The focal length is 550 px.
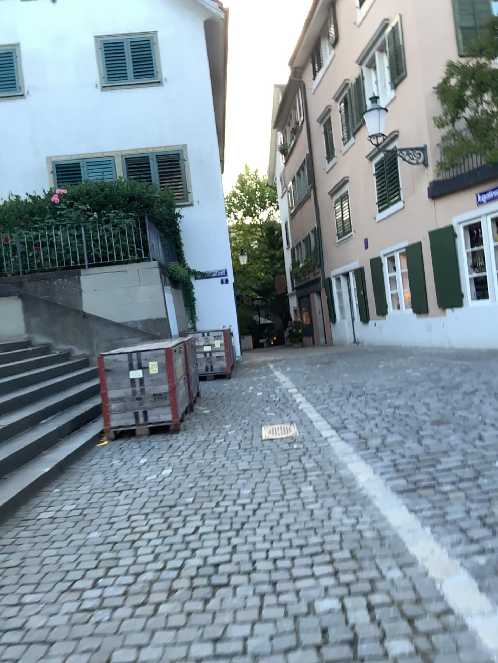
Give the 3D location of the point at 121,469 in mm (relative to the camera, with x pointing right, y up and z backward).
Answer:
(-1068, -1228, -4699)

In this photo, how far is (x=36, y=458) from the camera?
15.5 ft

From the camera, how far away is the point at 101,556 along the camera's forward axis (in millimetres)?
3055

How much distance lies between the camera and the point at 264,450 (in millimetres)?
4906

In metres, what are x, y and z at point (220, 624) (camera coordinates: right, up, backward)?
(-0.11, -1.25, -2.30)

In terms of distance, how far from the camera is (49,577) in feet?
9.36

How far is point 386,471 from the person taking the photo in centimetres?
401

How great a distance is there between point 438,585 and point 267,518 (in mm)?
1220

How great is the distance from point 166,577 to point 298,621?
780 mm

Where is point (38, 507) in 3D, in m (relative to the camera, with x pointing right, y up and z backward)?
(-1.47, -1.29, -3.89)

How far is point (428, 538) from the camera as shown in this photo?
9.45 feet

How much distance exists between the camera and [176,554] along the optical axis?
9.86 ft

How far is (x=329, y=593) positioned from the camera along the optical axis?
8.10 ft

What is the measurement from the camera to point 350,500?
11.7ft
